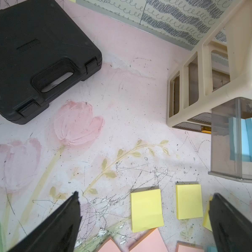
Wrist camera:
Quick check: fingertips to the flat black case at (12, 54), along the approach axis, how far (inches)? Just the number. 9.4
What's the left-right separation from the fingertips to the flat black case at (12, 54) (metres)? 0.258 left
